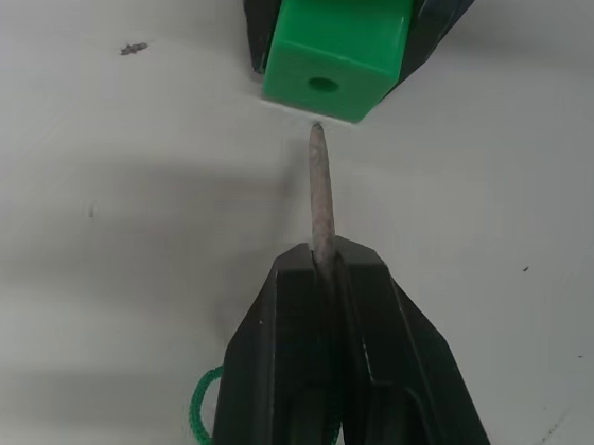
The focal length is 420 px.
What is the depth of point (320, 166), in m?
0.104
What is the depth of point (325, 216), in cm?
9.3
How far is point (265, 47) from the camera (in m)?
0.103
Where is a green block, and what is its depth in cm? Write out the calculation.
Position in the image: (338, 42)
Edge pixels: (278, 18), (404, 47)
Apparent size = sqrt((404 - 278)^2 + (47 - 18)^2) = 129 px
Actual size ≈ 2.8 cm
Depth = focal length * actual size / apparent size = 420 * 2.8 / 129 = 9.1 cm
